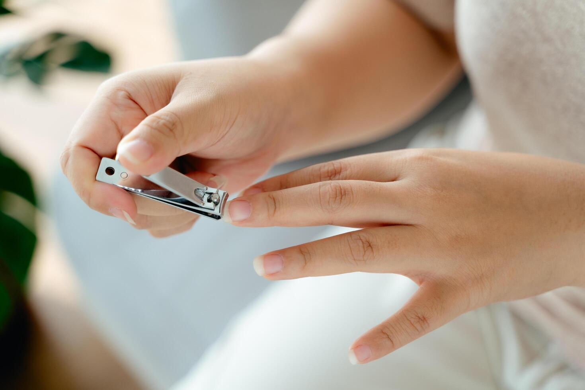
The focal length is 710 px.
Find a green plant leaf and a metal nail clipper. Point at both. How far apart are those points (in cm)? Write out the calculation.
Green plant leaf: at (89, 58), depth ≈ 52.4 cm
Metal nail clipper: at (166, 189), depth ≈ 31.1 cm
Difference in the image plane ≈ 13.7 cm
Depth difference = 52.4 - 31.1 = 21.3 cm
Distance = √(difference in the image plane² + depth difference²) = √(13.7² + 21.3²) = 25.3 cm
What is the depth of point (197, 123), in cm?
31.4
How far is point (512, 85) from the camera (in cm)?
39.2
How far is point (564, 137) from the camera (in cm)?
37.4
